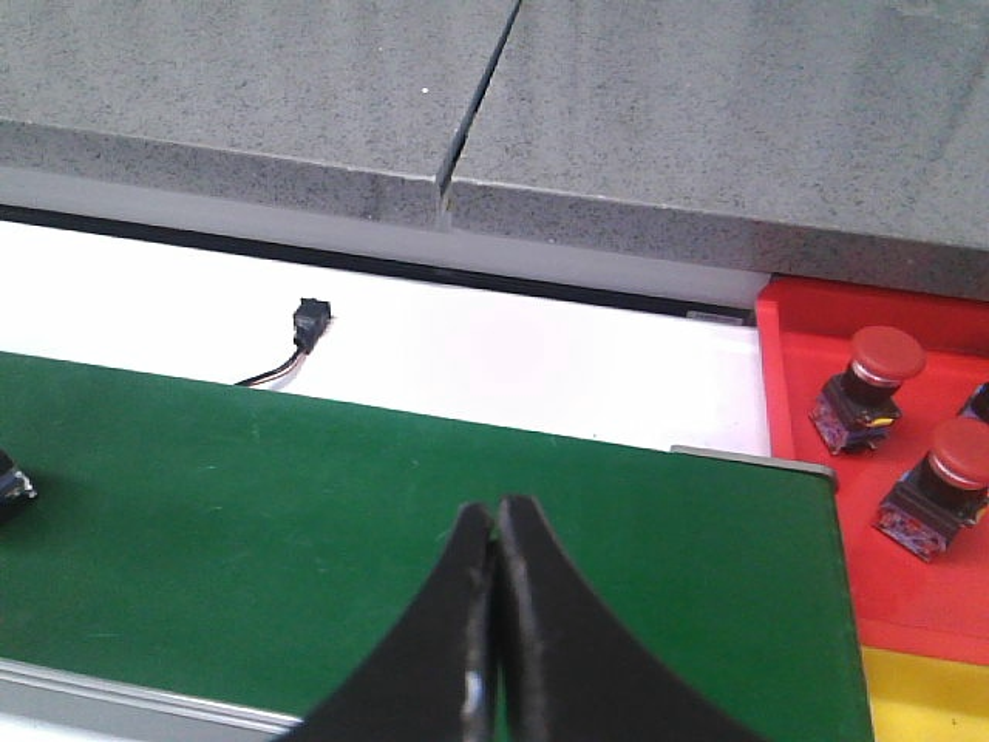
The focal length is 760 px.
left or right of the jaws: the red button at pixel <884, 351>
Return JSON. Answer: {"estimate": "right"}
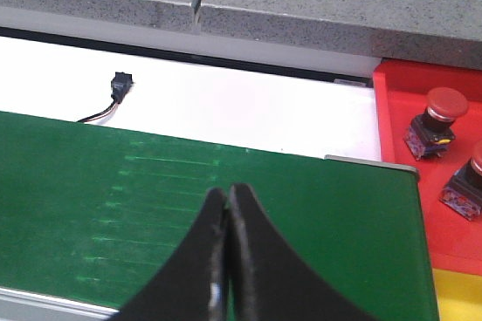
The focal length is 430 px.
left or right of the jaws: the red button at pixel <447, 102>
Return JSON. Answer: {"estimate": "right"}
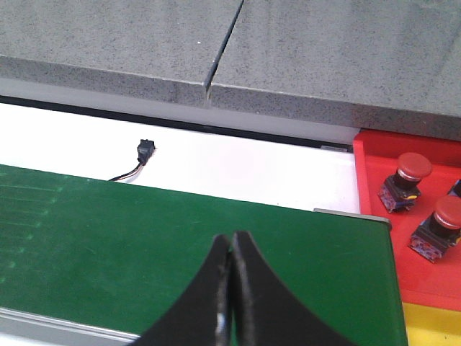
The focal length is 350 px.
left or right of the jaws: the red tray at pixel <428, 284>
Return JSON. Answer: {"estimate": "right"}
